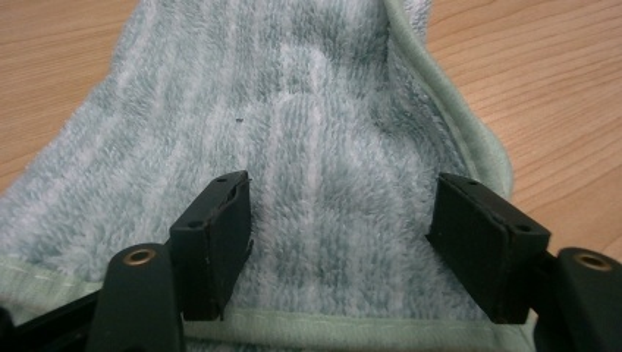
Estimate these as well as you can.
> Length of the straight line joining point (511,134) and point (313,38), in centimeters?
9.3 cm
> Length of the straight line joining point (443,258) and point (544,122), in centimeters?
9.3 cm
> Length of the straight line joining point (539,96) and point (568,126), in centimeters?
2.0 cm
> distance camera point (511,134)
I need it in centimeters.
13.5 cm
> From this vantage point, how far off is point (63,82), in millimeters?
161 mm
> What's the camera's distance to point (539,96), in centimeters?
14.7 cm
